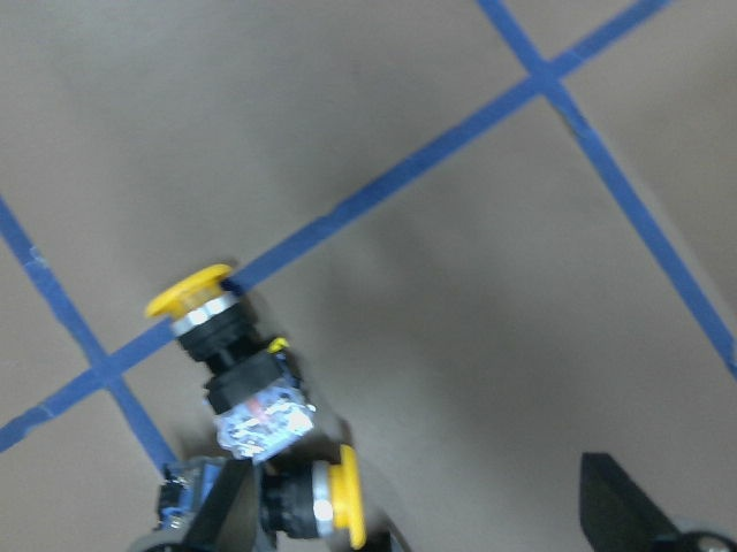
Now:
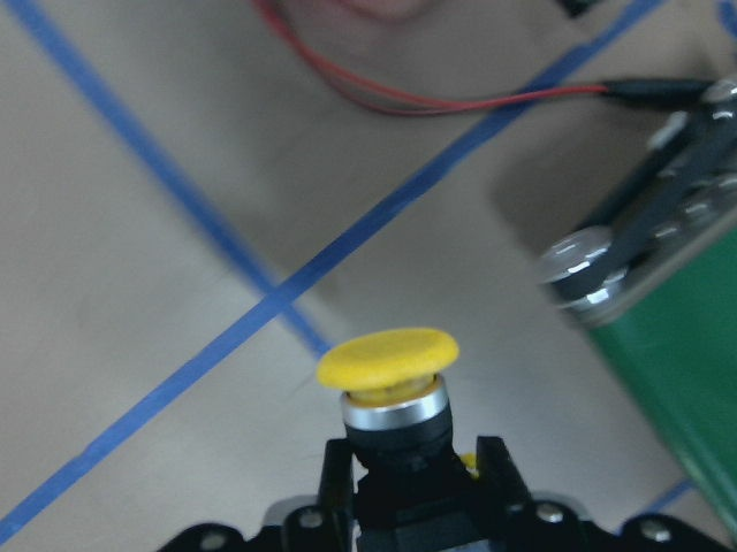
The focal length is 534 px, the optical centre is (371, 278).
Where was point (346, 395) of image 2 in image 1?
moved
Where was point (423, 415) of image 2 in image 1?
moved
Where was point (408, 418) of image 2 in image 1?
moved
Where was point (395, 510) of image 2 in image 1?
moved
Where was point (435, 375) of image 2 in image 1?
moved
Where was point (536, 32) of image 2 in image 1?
out of view
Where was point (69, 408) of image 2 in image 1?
[440, 78]
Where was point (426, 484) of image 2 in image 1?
moved
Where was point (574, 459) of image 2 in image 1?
out of view
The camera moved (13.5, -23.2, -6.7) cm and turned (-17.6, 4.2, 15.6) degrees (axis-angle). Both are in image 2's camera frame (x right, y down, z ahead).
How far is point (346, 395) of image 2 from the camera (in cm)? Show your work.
Same point in image 1: it moved, so can't triangulate
Depth ≈ 14.6 cm
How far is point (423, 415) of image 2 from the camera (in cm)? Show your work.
Same point in image 1: it moved, so can't triangulate
Depth ≈ 13.5 cm
